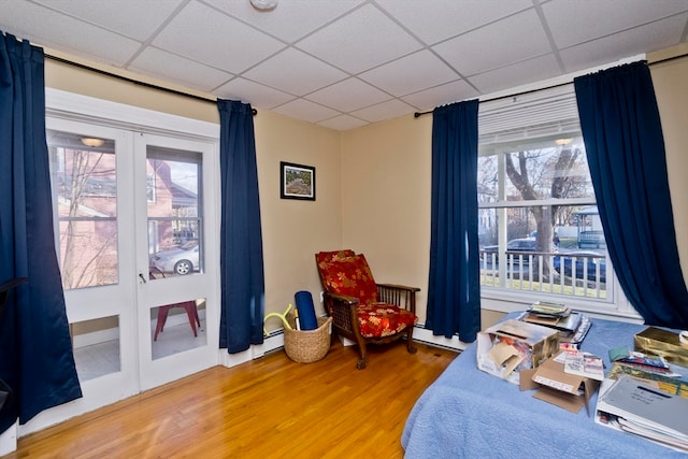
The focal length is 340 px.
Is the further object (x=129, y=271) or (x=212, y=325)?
(x=212, y=325)

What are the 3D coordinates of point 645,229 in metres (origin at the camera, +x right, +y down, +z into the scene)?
(2.03, 0.00, 2.26)

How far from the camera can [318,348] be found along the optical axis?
3.08 m

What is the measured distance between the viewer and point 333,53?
86.8 inches

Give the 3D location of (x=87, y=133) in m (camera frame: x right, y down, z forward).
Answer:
(-1.78, -0.66, 2.33)

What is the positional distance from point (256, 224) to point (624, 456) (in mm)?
2748

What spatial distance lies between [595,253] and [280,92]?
9.96ft

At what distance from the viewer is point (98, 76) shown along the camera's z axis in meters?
2.29

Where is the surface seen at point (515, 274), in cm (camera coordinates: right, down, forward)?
(190, 50, 371)

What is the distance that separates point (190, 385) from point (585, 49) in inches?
147

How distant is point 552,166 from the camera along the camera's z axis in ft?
9.39

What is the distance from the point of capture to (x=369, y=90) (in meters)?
2.85

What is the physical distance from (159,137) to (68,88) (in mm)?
615

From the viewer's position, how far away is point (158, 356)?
2713 millimetres

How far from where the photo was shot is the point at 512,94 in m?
2.84

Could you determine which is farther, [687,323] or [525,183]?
[525,183]

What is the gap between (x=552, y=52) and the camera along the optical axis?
223 cm

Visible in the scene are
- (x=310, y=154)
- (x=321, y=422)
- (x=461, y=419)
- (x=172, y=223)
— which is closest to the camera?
(x=461, y=419)

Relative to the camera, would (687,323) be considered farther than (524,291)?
No

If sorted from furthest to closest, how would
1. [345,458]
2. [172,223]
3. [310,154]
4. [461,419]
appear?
1. [310,154]
2. [172,223]
3. [345,458]
4. [461,419]

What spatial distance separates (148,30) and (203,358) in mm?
2499

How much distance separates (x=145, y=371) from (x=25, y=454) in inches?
30.4

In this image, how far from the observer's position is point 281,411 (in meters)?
2.30
